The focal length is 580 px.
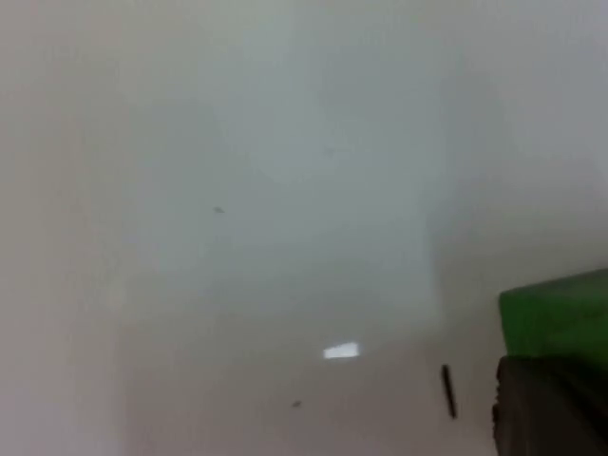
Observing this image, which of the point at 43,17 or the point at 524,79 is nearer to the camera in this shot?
the point at 43,17

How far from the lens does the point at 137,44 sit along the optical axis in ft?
0.41

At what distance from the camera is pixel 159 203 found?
4.79 inches

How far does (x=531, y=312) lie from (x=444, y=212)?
0.101 ft

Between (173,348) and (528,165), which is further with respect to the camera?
(528,165)

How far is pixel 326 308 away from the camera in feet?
0.43

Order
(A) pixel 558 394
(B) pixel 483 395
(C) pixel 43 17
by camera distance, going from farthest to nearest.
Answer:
(B) pixel 483 395
(C) pixel 43 17
(A) pixel 558 394

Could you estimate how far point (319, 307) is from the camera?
0.13 m

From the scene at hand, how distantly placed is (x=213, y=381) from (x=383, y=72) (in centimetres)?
8.1

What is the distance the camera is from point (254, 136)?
12.9cm

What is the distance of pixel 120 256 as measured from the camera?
118 millimetres

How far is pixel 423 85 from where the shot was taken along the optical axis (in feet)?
0.47

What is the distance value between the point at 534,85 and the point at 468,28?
23 mm

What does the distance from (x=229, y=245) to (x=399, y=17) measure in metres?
0.07

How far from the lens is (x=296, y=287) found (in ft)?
0.42

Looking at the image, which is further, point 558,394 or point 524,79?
point 524,79

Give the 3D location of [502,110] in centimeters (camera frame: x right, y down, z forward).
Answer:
(4.9, -3.2, 14.9)

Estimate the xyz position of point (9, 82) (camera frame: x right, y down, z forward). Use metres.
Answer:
(-0.059, -0.031, 0.116)

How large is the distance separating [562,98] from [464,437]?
9.0cm

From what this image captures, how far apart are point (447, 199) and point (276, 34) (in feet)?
0.18

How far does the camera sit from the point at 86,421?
4.48 inches

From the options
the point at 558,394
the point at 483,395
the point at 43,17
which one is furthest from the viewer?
the point at 483,395

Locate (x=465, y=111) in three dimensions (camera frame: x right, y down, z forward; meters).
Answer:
(0.039, -0.032, 0.146)
